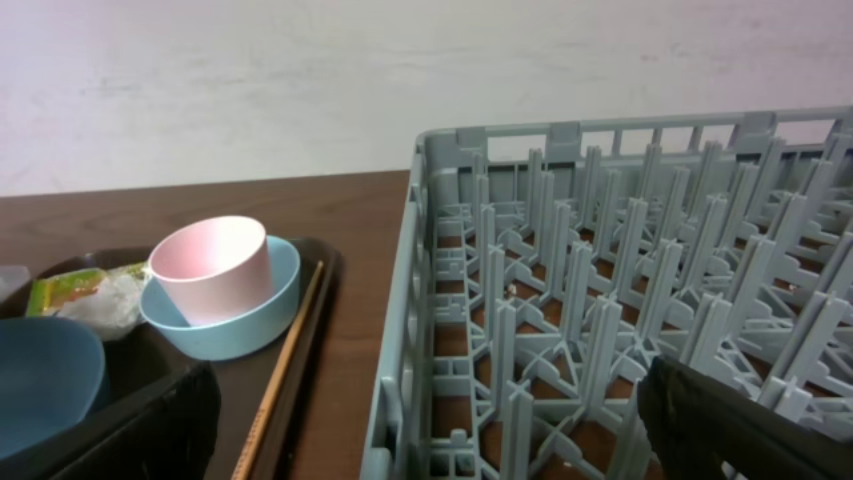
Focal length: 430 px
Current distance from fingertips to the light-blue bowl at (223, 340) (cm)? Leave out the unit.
24.5
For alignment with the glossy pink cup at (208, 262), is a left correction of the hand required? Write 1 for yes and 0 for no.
1
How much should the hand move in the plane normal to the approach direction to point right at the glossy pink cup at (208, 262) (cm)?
16.2 to the left, 7.9 down
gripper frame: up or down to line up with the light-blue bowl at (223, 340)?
down
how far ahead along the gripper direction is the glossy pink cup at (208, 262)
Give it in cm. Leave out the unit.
21.3
